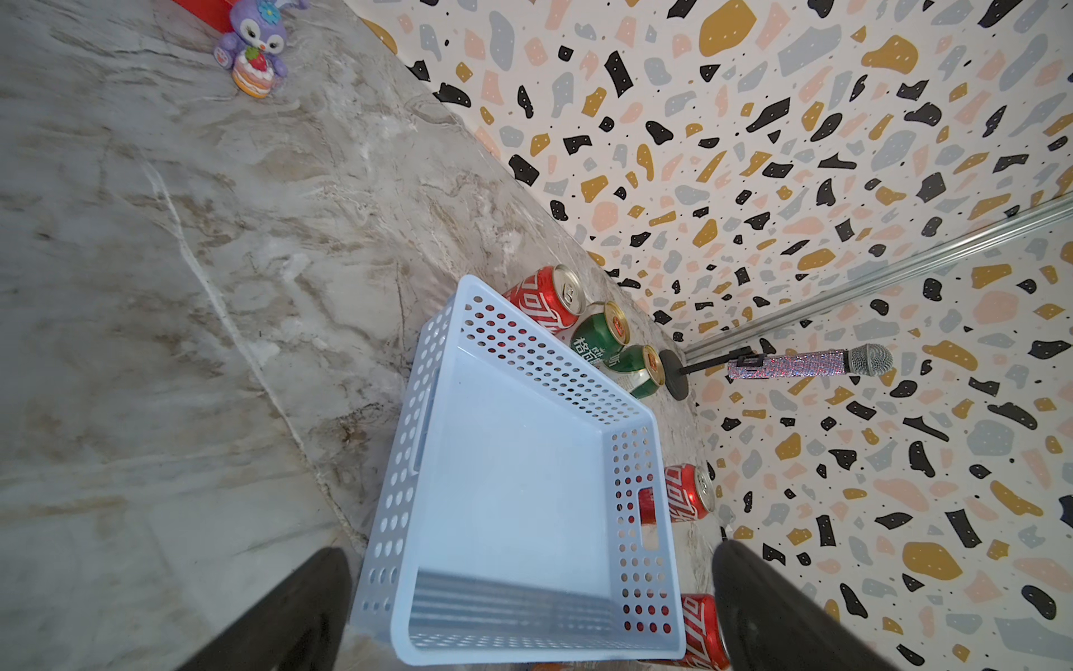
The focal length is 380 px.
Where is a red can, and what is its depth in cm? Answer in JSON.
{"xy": [549, 297], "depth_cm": 35.5}
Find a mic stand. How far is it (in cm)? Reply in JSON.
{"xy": [676, 371], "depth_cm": 82.6}
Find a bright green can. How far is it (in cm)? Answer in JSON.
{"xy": [601, 336], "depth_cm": 41.6}
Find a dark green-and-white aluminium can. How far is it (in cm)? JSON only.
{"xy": [635, 369], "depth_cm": 45.7}
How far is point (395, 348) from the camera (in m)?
0.335
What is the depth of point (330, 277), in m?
0.311
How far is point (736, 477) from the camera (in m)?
0.855
